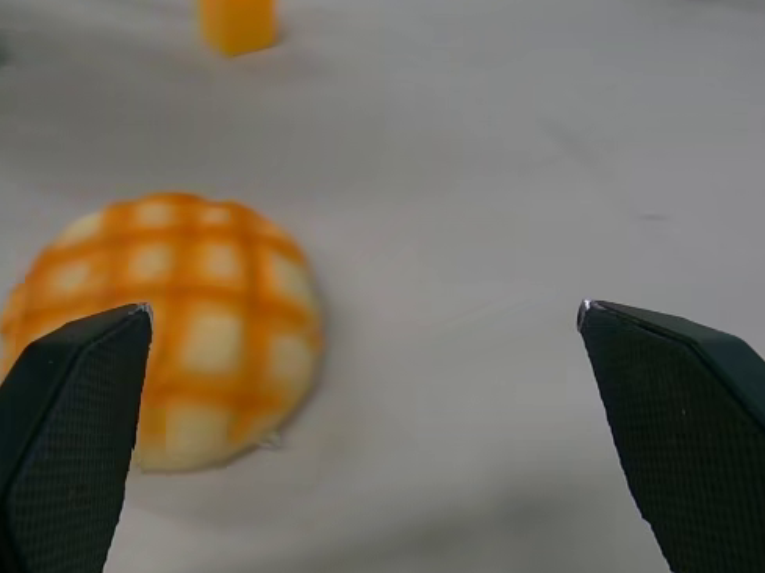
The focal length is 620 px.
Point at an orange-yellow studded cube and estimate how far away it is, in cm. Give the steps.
Position in the image: (224, 277)
Edges: (50, 244), (298, 405)
Span in pixels = sqrt((298 - 50)^2 + (405 - 244)^2) = 296 px
Real span ≈ 8.9 cm
Depth = focal length * real span / span in pixels = 620 * 8.9 / 296 = 18.6 cm
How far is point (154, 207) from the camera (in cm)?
19.3
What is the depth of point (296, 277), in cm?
19.4
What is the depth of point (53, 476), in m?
0.064
